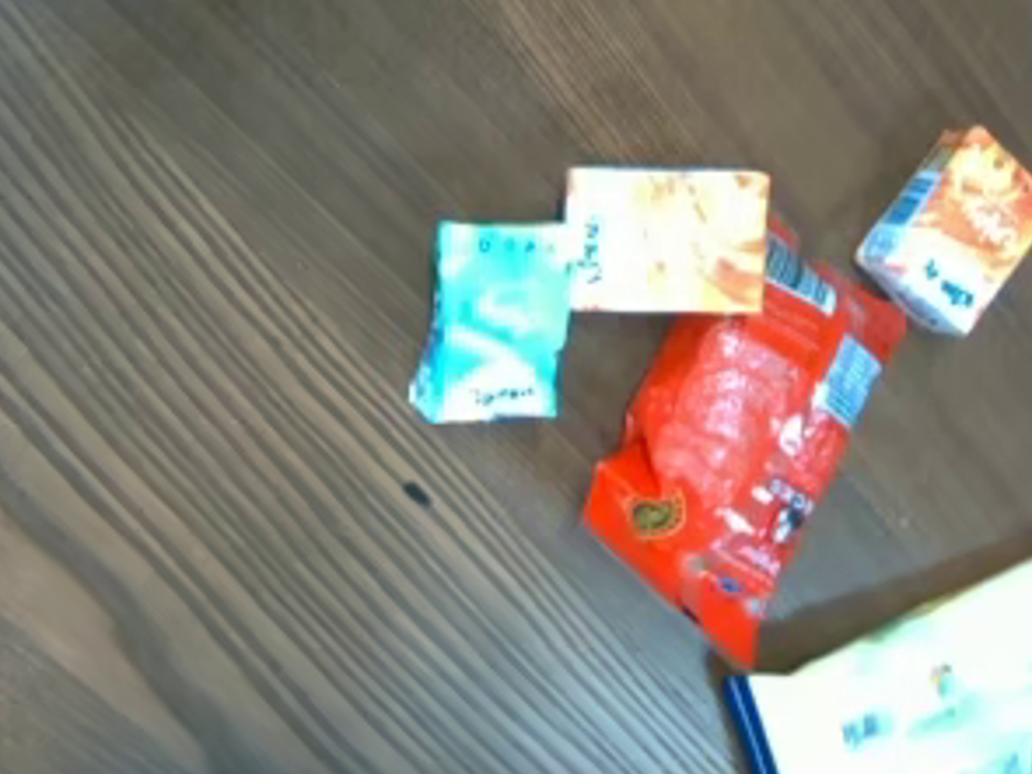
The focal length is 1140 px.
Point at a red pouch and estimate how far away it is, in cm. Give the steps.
Location: (708, 485)
Edge pixels: (661, 592), (813, 268)
Apparent size = √((813 - 661)² + (592 - 268)²) = 358 px
True size ≈ 13.8 cm
Distance from the camera = focal length · true size / apparent size = 1140 · 13.8 / 358 = 43.9 cm
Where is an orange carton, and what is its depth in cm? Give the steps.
Location: (949, 239)
Edge pixels: (902, 304), (1012, 159)
Apparent size = √((1012 - 902)² + (304 - 159)²) = 182 px
True size ≈ 7.6 cm
Distance from the camera = focal length · true size / apparent size = 1140 · 7.6 / 182 = 47.6 cm
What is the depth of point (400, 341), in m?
0.42
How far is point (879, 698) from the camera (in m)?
0.51
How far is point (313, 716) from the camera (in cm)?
43.0
